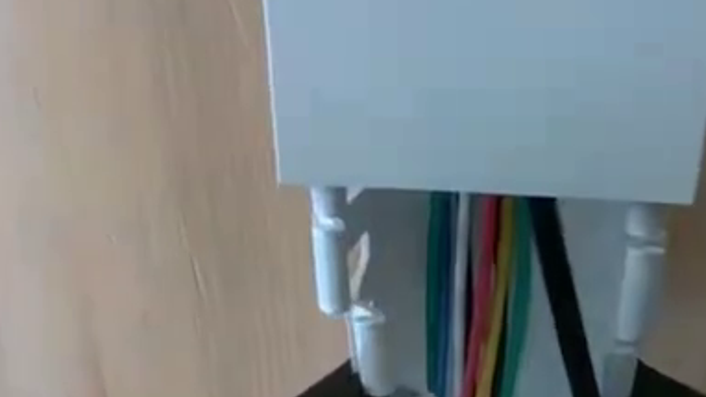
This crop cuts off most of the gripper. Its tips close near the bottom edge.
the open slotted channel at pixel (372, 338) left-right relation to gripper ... left
